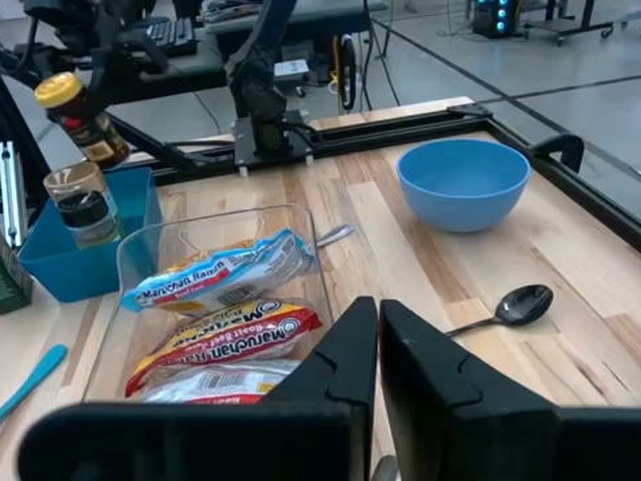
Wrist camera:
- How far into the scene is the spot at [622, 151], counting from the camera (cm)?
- 241.8cm
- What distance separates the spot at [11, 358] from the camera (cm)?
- 43.4cm
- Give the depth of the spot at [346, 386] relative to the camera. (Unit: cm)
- 6.2cm
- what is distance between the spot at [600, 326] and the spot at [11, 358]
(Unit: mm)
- 558mm
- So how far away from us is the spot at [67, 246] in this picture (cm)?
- 52.9cm
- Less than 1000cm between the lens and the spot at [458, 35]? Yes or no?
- yes
